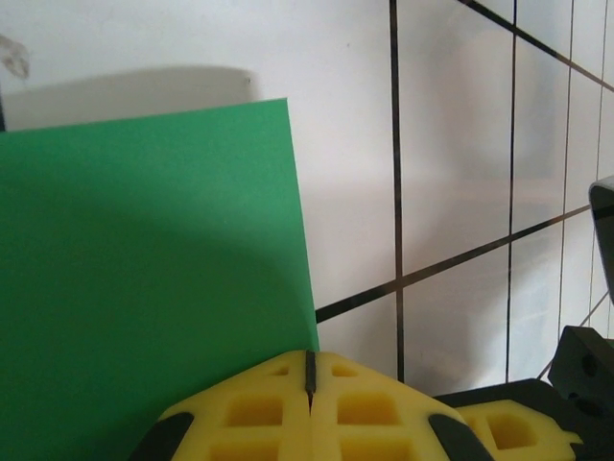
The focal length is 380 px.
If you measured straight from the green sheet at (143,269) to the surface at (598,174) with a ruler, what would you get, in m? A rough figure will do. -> 0.39
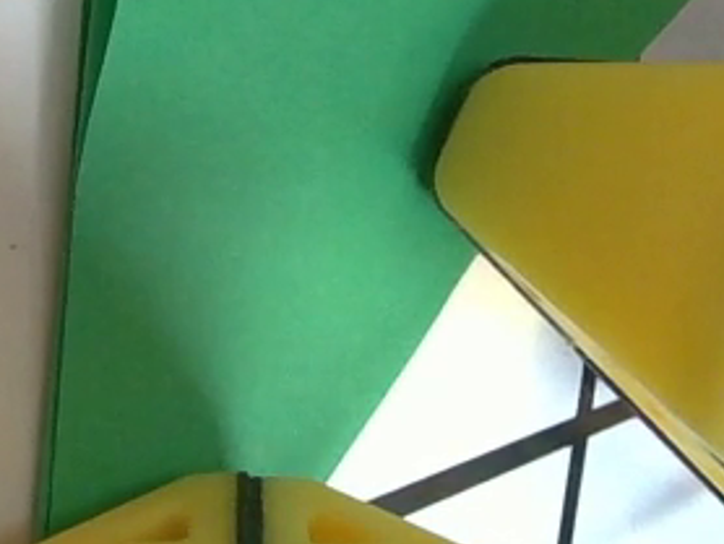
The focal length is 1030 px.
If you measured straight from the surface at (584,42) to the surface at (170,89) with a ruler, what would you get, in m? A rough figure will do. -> 0.06
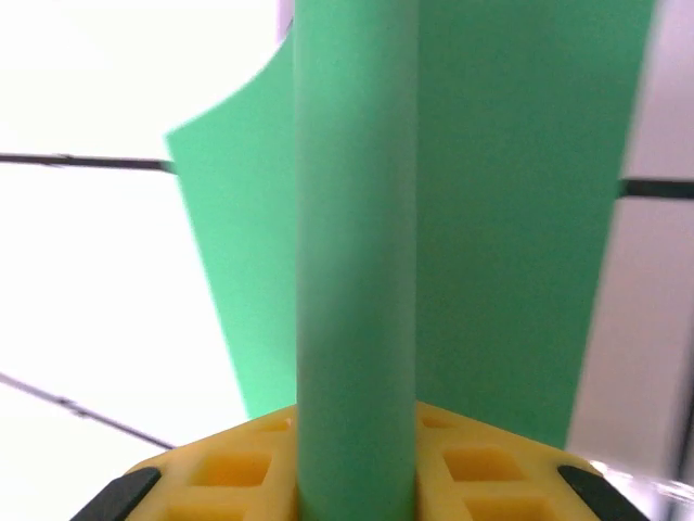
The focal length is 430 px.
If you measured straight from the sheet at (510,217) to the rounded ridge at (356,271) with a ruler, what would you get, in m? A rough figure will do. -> 0.05
